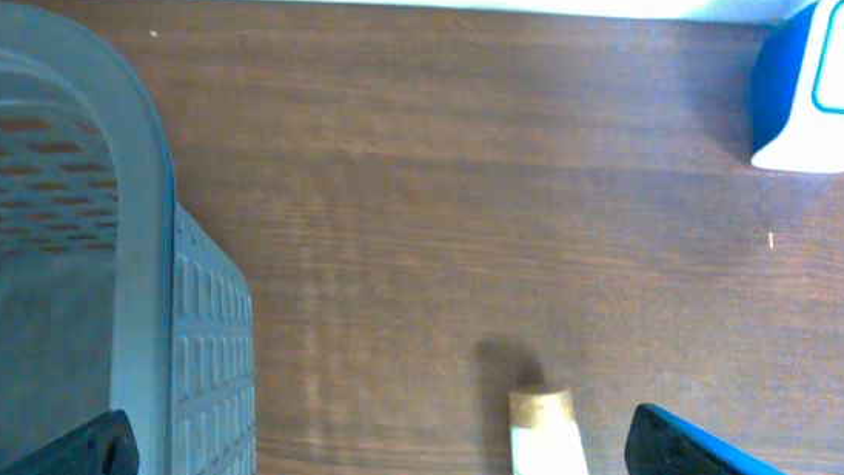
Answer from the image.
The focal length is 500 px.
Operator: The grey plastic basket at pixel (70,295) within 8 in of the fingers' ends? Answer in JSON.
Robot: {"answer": false}
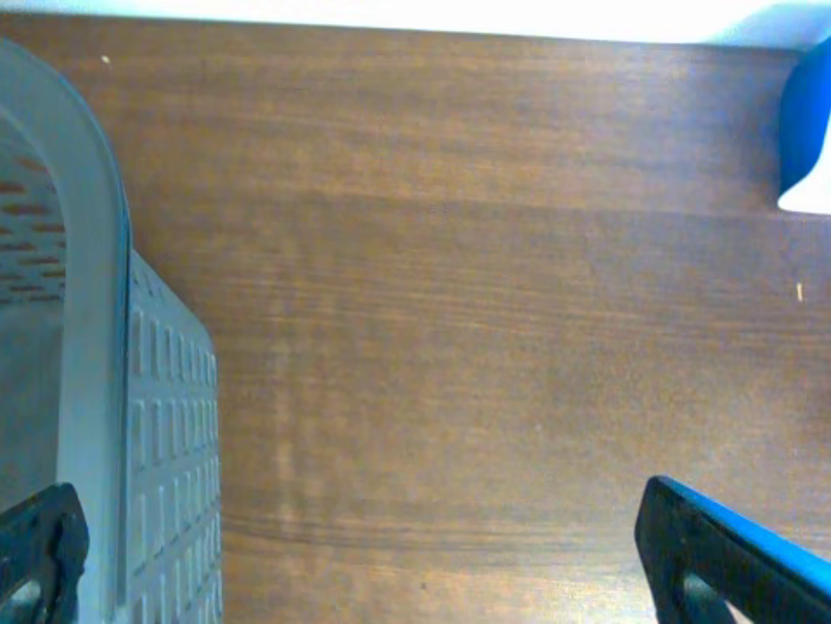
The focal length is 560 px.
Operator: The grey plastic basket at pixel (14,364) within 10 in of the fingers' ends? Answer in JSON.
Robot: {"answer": false}
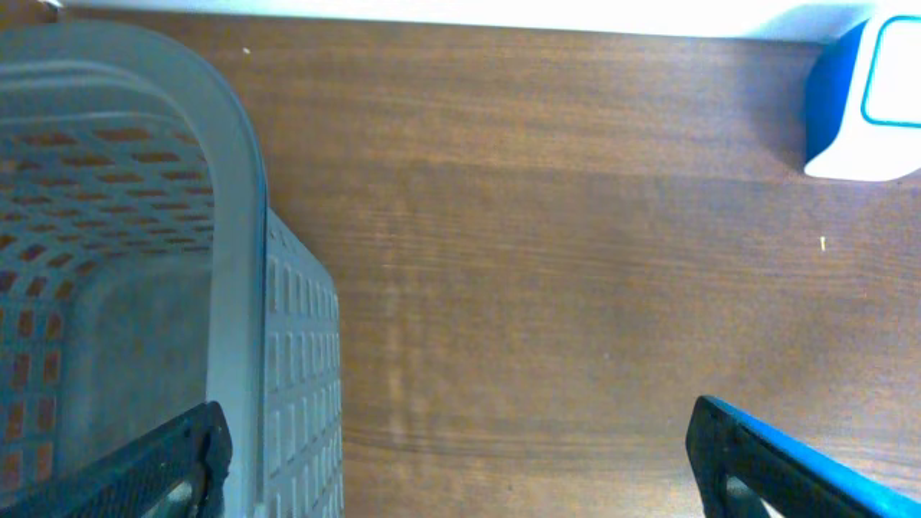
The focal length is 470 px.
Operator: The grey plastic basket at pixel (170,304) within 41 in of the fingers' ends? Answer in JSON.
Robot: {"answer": true}
